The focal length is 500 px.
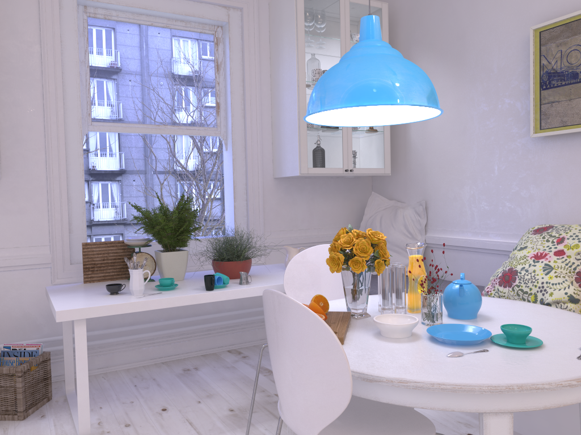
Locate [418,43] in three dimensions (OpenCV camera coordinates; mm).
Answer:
(951, -1296, 3739)

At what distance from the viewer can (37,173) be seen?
3.04m

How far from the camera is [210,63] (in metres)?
3.71

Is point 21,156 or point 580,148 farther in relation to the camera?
point 21,156

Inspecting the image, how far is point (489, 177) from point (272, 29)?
1.89 meters

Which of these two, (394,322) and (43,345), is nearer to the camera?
(394,322)

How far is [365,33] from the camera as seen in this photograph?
203 centimetres

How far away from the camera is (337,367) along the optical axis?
3.98 ft

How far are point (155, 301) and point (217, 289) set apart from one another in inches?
13.3

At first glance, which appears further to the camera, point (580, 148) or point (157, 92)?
point (157, 92)

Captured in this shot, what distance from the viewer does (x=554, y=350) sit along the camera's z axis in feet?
4.75

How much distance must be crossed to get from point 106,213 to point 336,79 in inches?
205

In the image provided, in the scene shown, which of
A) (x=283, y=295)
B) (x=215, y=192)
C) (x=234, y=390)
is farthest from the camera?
(x=215, y=192)

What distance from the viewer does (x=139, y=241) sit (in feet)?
9.45

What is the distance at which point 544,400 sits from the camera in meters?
1.24

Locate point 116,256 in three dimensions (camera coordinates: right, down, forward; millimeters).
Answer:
(-1029, 233, 2977)

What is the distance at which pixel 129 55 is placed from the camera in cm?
343

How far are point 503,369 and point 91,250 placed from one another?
236cm

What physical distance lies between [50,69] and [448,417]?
2.97 m

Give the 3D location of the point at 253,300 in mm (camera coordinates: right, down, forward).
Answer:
(-274, 623, 3771)

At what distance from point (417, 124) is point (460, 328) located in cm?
241

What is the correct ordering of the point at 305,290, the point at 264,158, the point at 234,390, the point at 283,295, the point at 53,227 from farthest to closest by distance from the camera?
the point at 264,158 > the point at 53,227 > the point at 234,390 > the point at 305,290 > the point at 283,295

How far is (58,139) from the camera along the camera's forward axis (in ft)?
10.2
